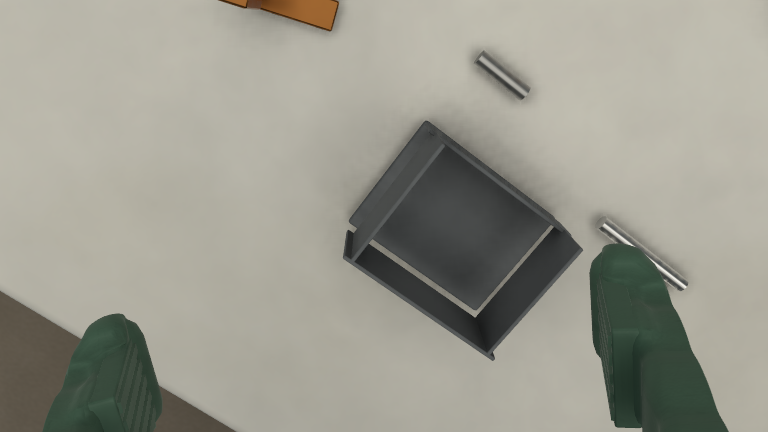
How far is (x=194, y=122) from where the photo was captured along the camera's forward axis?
18.37 inches

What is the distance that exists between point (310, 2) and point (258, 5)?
4.5 centimetres

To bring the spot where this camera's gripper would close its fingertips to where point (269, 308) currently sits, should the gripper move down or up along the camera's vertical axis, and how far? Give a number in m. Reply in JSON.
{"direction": "down", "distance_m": 0.044}

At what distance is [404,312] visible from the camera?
0.516 metres

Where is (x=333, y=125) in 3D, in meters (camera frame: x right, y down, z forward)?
(-0.038, -0.068, 0.469)

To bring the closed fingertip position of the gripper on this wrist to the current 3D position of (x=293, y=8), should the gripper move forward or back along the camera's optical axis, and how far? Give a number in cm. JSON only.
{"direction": "forward", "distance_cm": 26.4}

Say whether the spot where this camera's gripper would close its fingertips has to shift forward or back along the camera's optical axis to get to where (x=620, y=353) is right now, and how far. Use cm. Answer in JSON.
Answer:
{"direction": "back", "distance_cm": 4.1}

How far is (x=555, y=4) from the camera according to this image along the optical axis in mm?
445

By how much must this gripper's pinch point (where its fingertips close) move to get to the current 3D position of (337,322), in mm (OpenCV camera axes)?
(-35, 57, 344)

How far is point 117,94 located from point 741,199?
486 mm

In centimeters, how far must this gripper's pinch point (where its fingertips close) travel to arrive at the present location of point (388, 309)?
34.4

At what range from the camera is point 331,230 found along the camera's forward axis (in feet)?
1.619

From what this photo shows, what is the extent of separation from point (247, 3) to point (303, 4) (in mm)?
73

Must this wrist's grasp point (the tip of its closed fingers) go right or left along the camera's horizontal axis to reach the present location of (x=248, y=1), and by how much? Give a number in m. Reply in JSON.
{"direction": "left", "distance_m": 0.077}

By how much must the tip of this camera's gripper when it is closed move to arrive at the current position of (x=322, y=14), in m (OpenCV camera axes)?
(-0.040, -0.174, 0.265)

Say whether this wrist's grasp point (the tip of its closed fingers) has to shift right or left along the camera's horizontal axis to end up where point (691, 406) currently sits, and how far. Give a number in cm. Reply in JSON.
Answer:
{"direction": "right", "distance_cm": 5.8}

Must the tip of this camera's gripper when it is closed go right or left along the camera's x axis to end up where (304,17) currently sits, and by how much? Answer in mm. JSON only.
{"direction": "left", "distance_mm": 52}

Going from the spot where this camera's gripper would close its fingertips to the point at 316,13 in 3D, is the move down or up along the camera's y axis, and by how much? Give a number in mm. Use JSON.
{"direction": "up", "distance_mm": 175}

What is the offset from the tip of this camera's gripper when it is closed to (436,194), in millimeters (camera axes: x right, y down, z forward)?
(44, -49, 305)

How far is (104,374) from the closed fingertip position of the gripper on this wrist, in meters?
0.068
